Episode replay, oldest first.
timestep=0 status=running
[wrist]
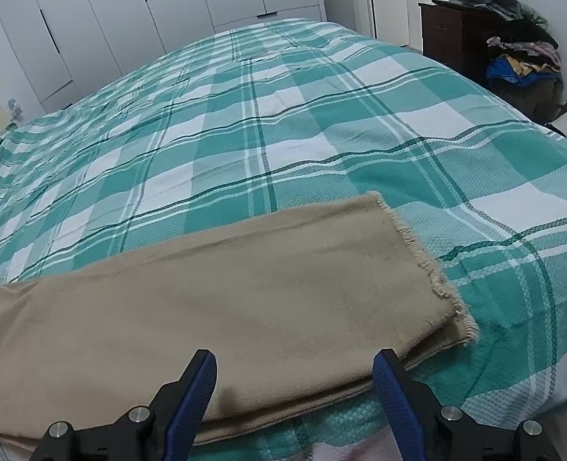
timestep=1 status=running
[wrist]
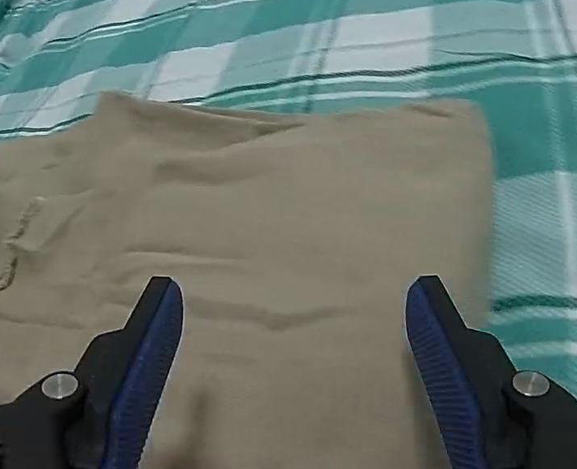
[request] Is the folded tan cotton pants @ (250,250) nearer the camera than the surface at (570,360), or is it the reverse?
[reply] The surface at (570,360) is the nearer one.
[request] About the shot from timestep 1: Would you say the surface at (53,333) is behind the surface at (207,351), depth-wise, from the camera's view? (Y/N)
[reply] Y
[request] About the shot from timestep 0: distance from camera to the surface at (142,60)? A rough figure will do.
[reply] The depth is 71 in.
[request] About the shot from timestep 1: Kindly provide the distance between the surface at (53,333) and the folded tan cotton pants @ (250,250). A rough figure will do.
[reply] Roughly 5 in.
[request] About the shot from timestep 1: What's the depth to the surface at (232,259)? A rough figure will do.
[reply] The surface at (232,259) sits about 9 in away.
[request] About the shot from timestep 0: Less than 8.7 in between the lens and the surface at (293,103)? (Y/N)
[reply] N
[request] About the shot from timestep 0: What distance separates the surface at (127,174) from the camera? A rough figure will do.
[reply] Roughly 16 in.
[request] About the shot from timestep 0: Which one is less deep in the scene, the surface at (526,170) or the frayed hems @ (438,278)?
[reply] The frayed hems @ (438,278) is in front.
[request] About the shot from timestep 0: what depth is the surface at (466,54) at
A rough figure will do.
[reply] Roughly 43 in from the viewpoint.
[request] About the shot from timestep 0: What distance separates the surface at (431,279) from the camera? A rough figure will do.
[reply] Approximately 6 in.
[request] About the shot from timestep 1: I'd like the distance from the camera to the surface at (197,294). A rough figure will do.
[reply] Depth: 9 in.
